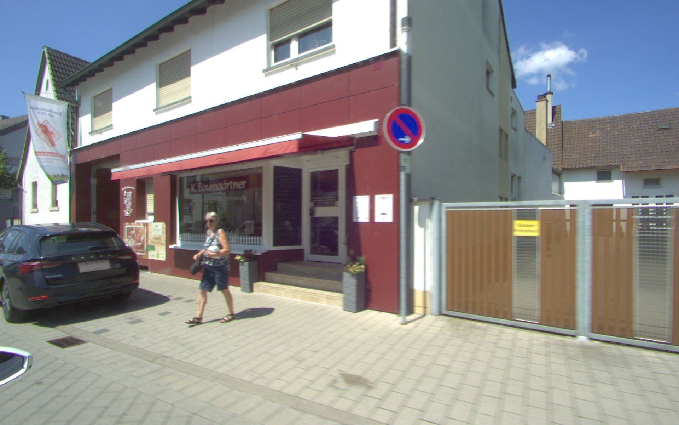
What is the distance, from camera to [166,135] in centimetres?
949

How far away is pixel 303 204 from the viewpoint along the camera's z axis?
7.93 metres

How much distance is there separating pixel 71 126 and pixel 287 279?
13463 mm

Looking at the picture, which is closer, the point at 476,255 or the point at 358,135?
the point at 476,255

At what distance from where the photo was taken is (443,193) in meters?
7.06

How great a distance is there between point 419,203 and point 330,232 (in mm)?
3655

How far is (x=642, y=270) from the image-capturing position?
3.99m

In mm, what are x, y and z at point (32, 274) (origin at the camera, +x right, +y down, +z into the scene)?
(-4539, 790, 5130)

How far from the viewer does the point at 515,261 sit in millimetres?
4719

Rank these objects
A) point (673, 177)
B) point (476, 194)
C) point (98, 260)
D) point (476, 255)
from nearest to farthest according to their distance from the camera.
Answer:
point (476, 255), point (98, 260), point (476, 194), point (673, 177)

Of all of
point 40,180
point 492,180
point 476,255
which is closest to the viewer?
point 476,255

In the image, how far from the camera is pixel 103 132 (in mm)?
12292

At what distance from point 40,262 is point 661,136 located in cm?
3000

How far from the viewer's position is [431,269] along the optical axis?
537 centimetres

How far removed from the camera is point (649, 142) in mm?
21623

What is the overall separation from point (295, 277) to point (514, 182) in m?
11.0

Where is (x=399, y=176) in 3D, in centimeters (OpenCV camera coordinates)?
(89, -62, 524)

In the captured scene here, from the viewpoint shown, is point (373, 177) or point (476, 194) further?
point (476, 194)

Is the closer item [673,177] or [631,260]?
[631,260]

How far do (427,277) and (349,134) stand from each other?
8.38ft

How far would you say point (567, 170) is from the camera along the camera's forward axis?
2272 cm

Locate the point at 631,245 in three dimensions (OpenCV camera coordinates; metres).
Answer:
(3.41, 0.30, 4.06)

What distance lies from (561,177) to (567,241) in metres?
22.1
